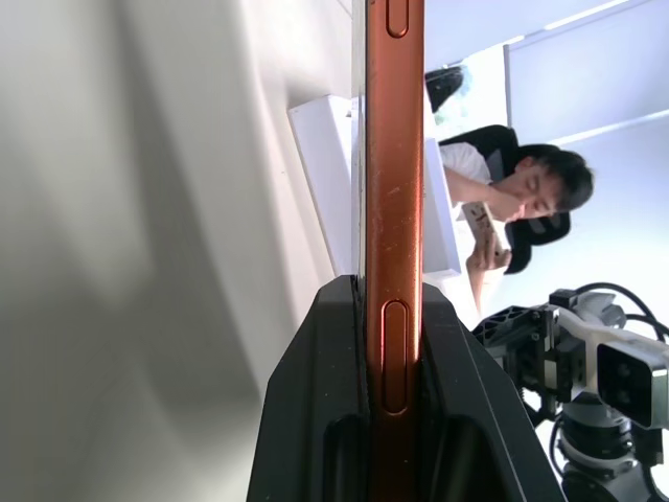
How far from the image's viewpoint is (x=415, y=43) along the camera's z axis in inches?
2.71

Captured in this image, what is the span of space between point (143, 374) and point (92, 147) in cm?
5.2

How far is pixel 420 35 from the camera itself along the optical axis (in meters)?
0.07

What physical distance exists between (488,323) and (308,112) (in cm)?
19.6

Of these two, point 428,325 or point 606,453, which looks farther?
point 606,453

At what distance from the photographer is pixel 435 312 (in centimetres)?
7.7

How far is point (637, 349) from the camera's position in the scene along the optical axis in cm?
23.3

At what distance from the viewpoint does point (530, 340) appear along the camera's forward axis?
274mm

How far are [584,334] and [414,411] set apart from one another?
0.799 feet

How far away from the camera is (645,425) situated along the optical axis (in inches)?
9.10

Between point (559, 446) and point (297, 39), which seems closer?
point (297, 39)

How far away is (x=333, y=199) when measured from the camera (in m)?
0.22

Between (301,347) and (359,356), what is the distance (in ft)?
0.03

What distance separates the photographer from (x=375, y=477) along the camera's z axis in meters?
0.07

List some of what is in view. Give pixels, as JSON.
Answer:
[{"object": "seated person", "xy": [511, 200]}]

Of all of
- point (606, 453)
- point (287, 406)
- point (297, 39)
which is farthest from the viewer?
point (606, 453)

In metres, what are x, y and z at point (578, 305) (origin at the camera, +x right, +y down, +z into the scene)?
(0.179, 0.039, 0.300)

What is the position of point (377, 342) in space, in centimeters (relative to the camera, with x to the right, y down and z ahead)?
(0.7, 1.4, 6.4)
